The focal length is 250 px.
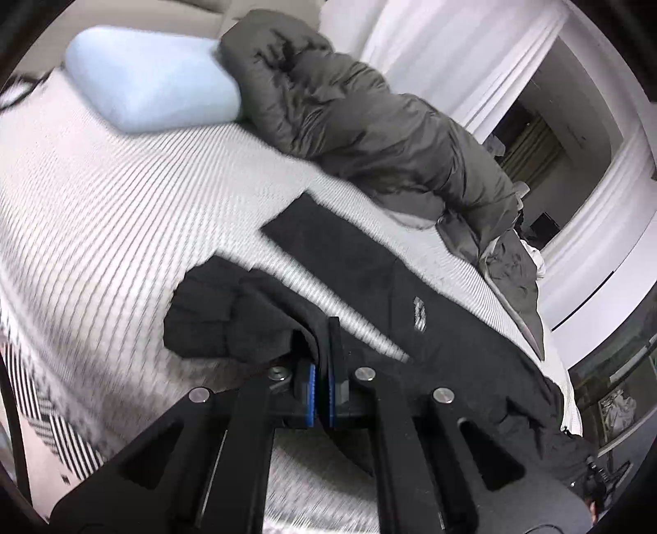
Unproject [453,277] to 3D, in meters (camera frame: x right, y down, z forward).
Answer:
(0.337, 0.033, 0.579)

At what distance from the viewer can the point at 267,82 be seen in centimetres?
55.2

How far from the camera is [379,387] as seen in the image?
0.235ft

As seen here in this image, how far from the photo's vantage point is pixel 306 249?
13.78 inches

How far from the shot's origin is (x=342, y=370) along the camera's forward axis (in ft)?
0.272

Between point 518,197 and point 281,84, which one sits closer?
point 281,84

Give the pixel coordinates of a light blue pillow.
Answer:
(152, 82)

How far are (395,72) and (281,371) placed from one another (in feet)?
8.474

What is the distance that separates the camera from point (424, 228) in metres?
0.733

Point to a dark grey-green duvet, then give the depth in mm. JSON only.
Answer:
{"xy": [369, 123], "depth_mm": 600}

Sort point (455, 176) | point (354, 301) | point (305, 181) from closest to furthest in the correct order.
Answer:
point (354, 301)
point (305, 181)
point (455, 176)

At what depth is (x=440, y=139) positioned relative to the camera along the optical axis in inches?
26.25

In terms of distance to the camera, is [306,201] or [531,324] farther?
[531,324]

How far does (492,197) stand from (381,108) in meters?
0.543

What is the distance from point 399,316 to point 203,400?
12.91 inches

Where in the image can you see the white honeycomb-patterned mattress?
[103,230]

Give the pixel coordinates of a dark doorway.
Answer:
(529, 136)

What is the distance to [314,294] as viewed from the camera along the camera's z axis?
0.305 metres

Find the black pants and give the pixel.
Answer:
(430,329)

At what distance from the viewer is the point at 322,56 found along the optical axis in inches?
23.56

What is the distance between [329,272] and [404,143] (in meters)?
0.497

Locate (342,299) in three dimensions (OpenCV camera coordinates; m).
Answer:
(0.028, 0.045, 0.322)
